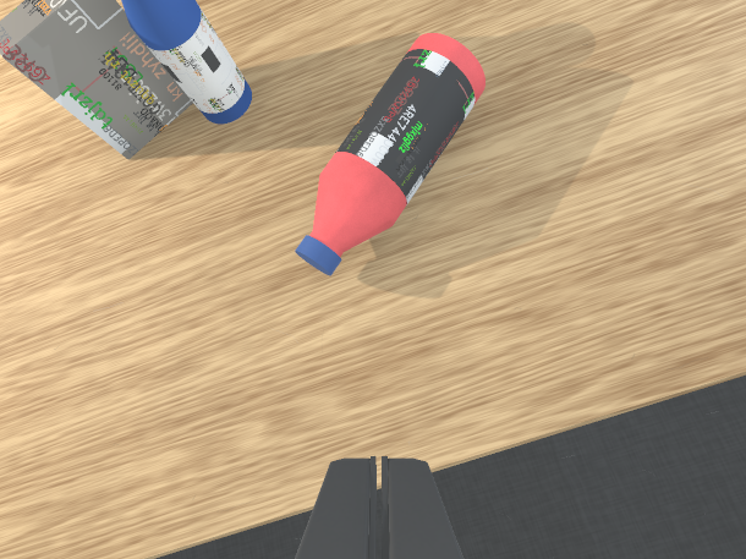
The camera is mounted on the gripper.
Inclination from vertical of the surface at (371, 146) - 88°
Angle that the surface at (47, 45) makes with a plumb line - 0°
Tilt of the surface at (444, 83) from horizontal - 33°
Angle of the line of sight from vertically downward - 21°
